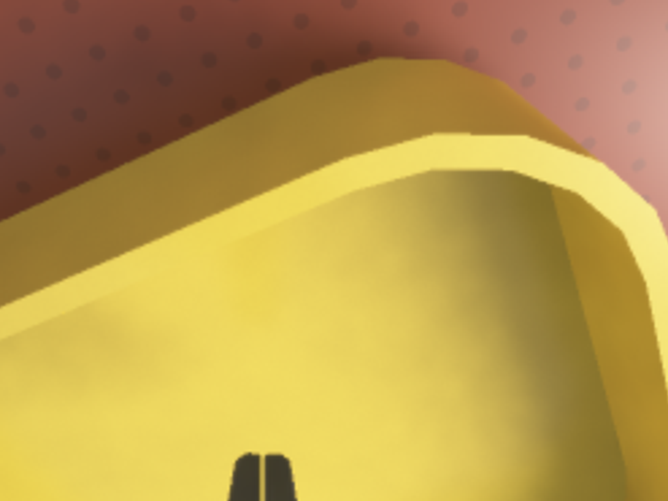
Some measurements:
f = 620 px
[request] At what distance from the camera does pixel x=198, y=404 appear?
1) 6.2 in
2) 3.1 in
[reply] 1)
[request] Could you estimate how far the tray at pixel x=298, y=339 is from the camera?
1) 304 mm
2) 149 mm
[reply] 2)
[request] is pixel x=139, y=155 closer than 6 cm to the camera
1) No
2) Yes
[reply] 1)
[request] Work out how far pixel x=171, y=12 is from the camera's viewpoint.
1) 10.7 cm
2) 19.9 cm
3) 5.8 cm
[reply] 1)
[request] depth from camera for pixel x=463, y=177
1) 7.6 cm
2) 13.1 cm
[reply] 2)
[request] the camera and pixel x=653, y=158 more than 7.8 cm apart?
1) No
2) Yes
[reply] 2)
